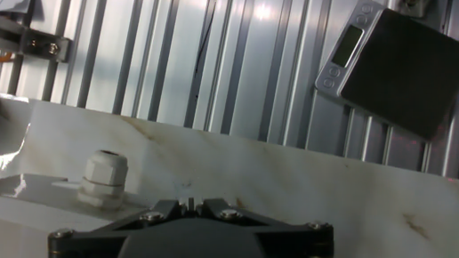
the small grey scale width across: 0.124 meters.
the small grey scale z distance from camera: 0.402 meters.
